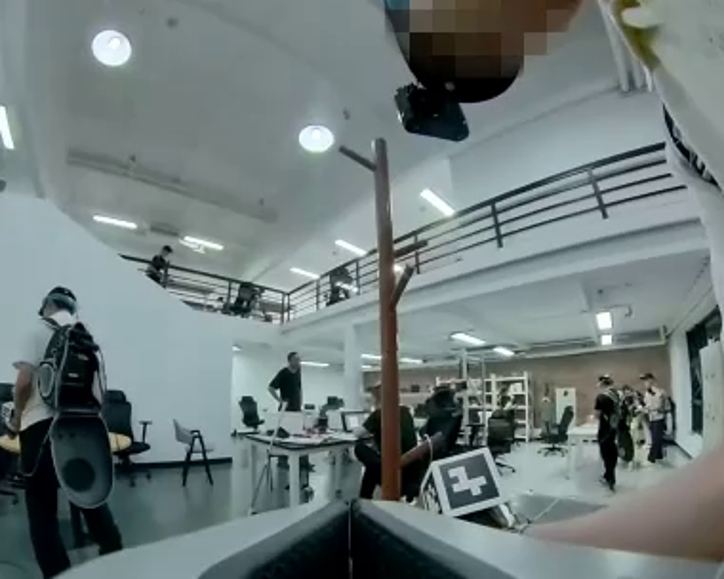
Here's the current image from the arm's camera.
The distance between the lens and the surface at <481, 389> is 4.05 m.
As the crow flies, the surface at <128, 223> to the surface at <201, 178> is 2.96 m.
Looking at the surface at <201, 178> and the surface at <183, 326>, the one further back is the surface at <201, 178>.
Along the camera's viewing axis, the surface at <530, 153> is 4.24 m out.
For the surface at <500, 197> versus the surface at <149, 122>, closer to the camera is the surface at <500, 197>.
The distance from the camera to the surface at <128, 223> comes out to 7.06 m.
distance from the surface at <481, 389> to the surface at <149, 122> is roughly 7.80 m
